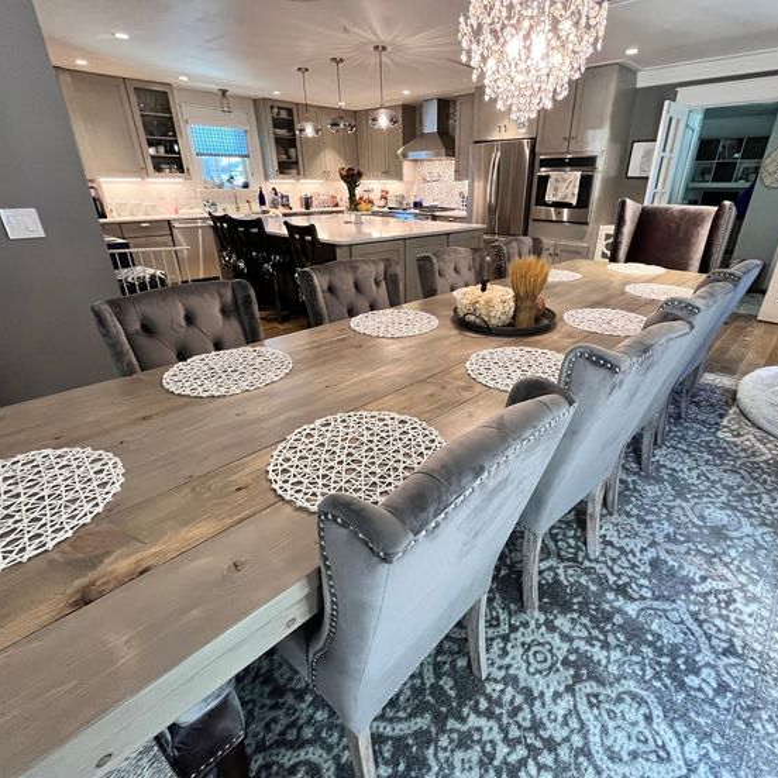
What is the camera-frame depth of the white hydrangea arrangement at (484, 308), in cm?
172.5
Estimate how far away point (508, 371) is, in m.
1.429
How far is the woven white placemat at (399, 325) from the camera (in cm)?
183.9
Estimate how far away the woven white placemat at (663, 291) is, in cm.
242.8
